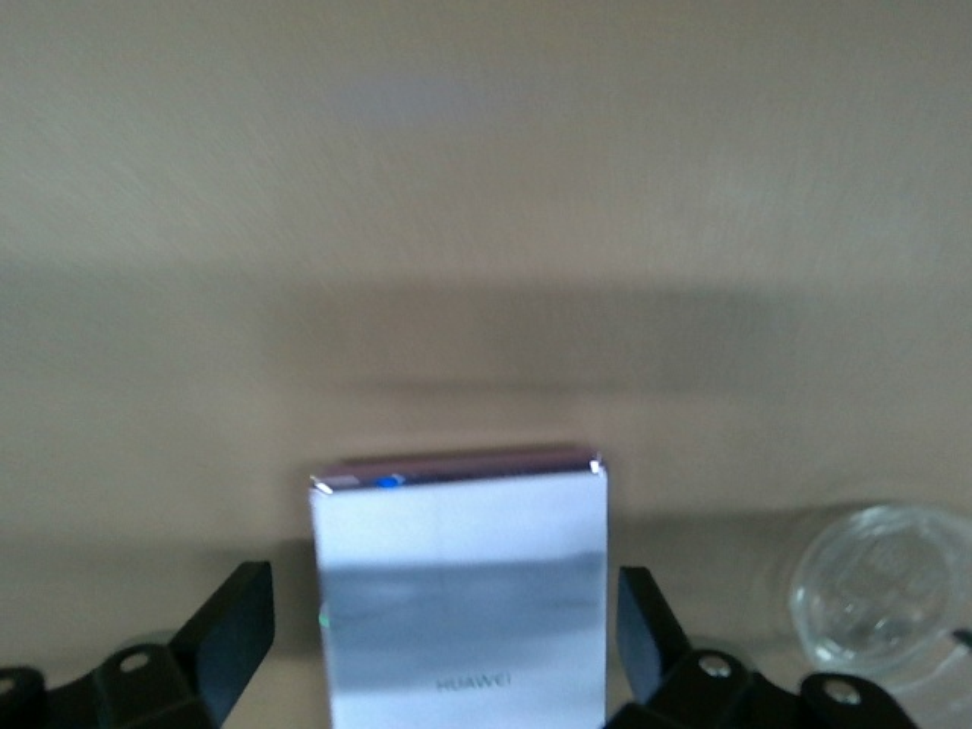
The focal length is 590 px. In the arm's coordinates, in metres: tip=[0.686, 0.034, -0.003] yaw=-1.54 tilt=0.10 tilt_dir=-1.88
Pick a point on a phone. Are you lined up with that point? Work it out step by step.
Phone: pixel (457, 594)
Where the gripper would land: (451, 580)
Error right in the picture ≈ 0.001 m
Error up in the picture ≈ 0.000 m
Picture right, in the arm's axes = (cos(yaw), sin(yaw)) = (cos(-1.54), sin(-1.54)) = (0.031, -1.000)
Picture up, in the arm's axes = (-sin(yaw), cos(yaw)) = (1.000, 0.031)
Move = error right × picture right + error up × picture up = 0.001 × (0.031, -1.000) + 0.000 × (1.000, 0.031) = (0.000, -0.001) m
New position = tip + move = (0.686, 0.034) + (0.000, -0.001) = (0.686, 0.033) m
Length of the move = √(0.000² + (-0.001)²) = 0.001 m
Lined up (within 0.02 m)? 0.001 < 0.02, so yes
